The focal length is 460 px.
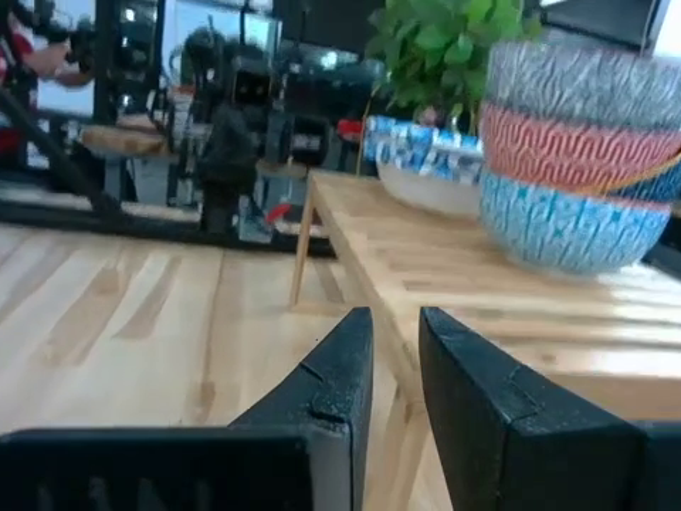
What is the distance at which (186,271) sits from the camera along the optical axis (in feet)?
2.09

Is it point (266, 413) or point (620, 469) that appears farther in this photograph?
point (266, 413)

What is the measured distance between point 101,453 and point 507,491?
5.2 centimetres

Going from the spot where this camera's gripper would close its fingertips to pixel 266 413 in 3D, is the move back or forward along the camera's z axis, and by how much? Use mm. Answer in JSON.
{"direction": "back", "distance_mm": 49}

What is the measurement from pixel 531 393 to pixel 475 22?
544mm

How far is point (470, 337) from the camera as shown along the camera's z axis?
0.09 meters

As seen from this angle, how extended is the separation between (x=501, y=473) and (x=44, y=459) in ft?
0.18

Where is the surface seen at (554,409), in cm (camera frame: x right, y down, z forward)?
(2.9, 2.1, 6.1)

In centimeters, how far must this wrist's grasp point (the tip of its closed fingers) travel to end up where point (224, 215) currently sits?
62.8

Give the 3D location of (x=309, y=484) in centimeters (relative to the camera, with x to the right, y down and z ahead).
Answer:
(-0.2, 1.7, 3.5)

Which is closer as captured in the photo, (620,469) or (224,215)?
(620,469)

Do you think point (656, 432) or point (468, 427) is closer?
point (656, 432)

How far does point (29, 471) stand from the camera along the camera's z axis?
35 mm

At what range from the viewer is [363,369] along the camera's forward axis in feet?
0.24

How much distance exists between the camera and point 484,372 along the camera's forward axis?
0.07 meters

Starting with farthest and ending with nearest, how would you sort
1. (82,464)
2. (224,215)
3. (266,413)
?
(224,215)
(266,413)
(82,464)

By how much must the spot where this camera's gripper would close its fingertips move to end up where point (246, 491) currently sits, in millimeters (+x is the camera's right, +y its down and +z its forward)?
(-22, 0, -73)

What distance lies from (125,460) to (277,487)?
0.01 meters

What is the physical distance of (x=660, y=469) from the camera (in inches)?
1.40

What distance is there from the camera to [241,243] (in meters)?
0.72

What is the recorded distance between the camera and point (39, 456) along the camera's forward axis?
0.04 meters

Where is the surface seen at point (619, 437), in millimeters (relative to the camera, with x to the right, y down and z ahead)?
(25, 16, 40)

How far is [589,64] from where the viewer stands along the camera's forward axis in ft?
0.76

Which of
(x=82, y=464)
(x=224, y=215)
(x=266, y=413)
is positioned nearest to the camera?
(x=82, y=464)
